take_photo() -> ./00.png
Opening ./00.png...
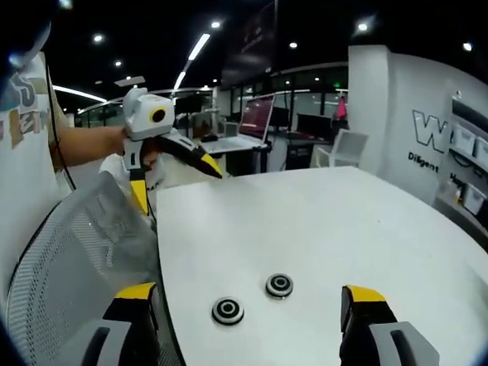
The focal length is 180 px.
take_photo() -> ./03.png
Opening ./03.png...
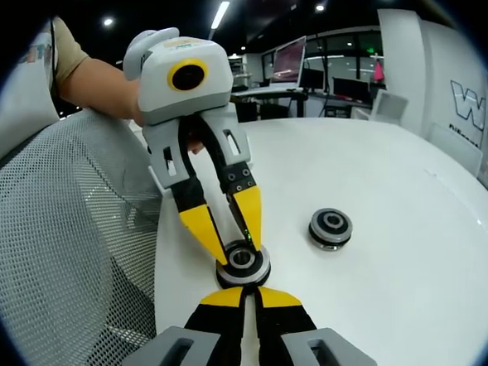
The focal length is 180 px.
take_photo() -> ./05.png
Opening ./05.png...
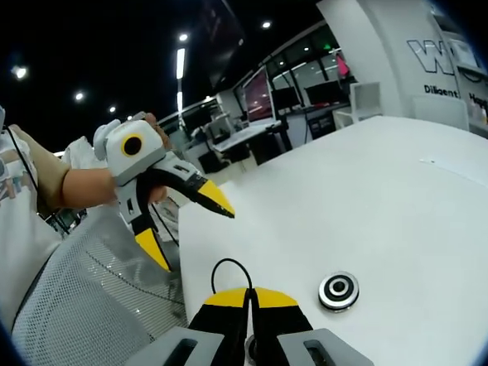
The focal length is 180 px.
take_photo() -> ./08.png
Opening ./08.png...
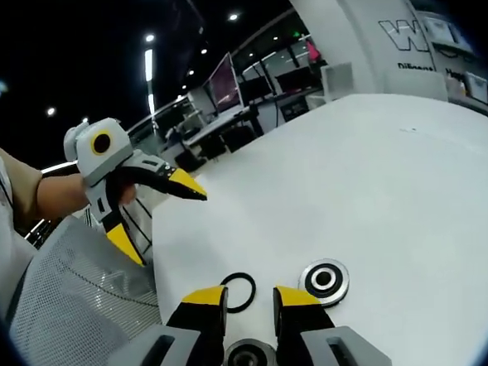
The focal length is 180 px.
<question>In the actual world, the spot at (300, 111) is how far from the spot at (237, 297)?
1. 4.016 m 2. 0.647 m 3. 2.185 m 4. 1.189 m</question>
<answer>3</answer>
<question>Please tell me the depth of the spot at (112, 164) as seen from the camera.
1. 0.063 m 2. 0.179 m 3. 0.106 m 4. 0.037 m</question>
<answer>2</answer>
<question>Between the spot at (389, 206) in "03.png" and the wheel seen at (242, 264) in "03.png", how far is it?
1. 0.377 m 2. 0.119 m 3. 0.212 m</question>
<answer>3</answer>
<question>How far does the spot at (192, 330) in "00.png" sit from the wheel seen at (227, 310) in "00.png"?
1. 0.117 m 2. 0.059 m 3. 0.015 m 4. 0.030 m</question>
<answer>2</answer>
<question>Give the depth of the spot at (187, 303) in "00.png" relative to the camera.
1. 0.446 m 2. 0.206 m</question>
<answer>2</answer>
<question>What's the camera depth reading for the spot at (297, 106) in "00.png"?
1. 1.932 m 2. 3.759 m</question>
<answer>2</answer>
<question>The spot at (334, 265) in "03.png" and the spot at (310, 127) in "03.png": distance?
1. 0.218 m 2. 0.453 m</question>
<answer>2</answer>
